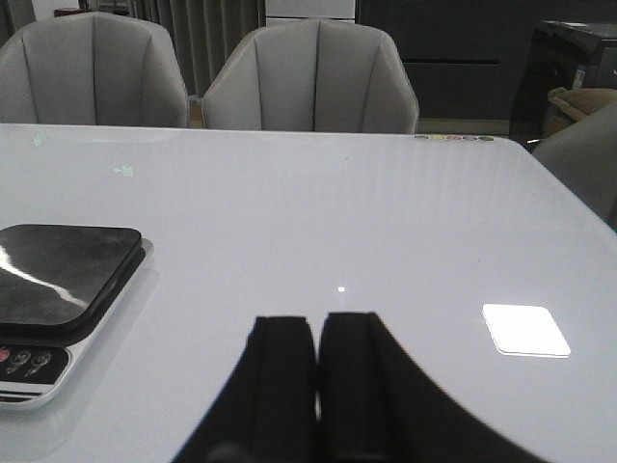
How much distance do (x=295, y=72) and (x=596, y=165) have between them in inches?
26.19

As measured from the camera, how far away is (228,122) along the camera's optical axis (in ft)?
3.547

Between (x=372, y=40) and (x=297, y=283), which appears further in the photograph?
(x=372, y=40)

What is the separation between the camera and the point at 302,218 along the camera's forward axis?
56.5 centimetres

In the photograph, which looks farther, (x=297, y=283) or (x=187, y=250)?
(x=187, y=250)

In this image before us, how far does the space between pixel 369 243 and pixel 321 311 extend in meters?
0.128

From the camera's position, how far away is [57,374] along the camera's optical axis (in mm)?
311

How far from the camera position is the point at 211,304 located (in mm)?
417

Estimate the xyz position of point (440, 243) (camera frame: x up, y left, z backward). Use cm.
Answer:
(-2.5, -14.6, -51.7)

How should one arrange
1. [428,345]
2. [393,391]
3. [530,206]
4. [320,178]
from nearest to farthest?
[393,391], [428,345], [530,206], [320,178]

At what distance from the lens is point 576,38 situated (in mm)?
1646

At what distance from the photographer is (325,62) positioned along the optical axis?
3.654 feet

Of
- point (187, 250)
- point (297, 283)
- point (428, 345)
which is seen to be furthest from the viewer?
point (187, 250)

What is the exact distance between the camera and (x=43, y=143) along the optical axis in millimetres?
794

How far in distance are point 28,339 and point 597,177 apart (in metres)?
0.762

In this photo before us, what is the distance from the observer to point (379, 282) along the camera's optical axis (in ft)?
1.482

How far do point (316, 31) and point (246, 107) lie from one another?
24.6cm

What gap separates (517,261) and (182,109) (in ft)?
2.607

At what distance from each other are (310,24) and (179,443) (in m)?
1.024

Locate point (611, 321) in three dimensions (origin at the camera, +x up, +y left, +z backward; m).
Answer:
(-0.086, -0.260, -0.407)

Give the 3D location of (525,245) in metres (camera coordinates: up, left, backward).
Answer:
(-0.027, -0.238, -0.517)

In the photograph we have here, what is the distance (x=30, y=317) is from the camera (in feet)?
1.119

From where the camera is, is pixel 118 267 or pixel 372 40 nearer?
pixel 118 267
